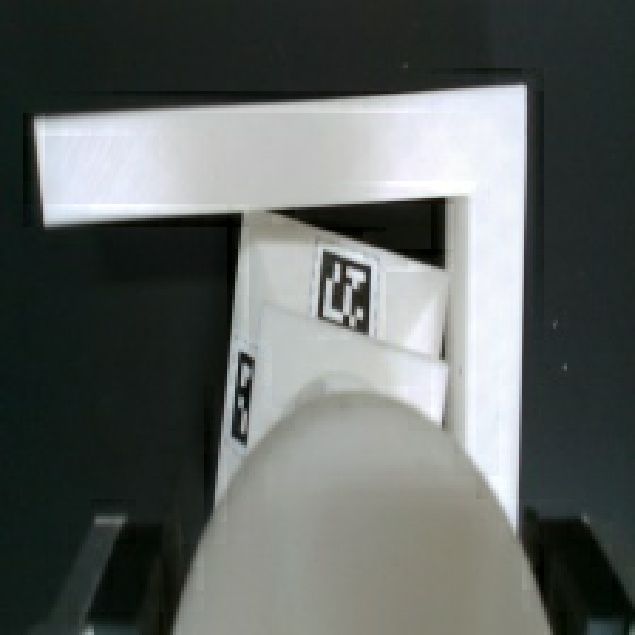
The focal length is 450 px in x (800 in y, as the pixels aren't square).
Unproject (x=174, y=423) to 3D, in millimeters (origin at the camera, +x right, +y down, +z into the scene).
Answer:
(-66, 28, 201)

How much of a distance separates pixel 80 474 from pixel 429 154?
17.0 centimetres

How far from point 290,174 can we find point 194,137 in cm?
3.4

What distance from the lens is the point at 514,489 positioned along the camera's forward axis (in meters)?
0.17

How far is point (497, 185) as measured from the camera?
158mm

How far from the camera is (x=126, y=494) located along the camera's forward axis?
20.5cm

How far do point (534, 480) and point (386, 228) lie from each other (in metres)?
0.09

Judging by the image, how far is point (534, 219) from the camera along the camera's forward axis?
189 millimetres

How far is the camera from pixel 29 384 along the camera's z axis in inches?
7.84

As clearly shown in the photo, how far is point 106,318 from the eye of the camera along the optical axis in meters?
0.20

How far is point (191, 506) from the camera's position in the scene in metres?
0.20

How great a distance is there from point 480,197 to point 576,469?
0.10 meters

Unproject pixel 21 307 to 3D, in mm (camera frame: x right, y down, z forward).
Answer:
(-131, -1, 195)

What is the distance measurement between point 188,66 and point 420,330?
0.365ft

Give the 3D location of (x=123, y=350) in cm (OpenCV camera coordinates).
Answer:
(-8.7, 0.9, 19.7)

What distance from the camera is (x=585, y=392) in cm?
19.7

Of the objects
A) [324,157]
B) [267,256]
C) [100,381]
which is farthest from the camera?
[100,381]

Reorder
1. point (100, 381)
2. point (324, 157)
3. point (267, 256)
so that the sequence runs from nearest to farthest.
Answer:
point (324, 157) → point (267, 256) → point (100, 381)

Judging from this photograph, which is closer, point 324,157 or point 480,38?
point 324,157

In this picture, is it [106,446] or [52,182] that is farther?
[106,446]

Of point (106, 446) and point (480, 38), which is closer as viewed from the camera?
point (480, 38)

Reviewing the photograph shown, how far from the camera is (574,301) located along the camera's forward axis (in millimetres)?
192
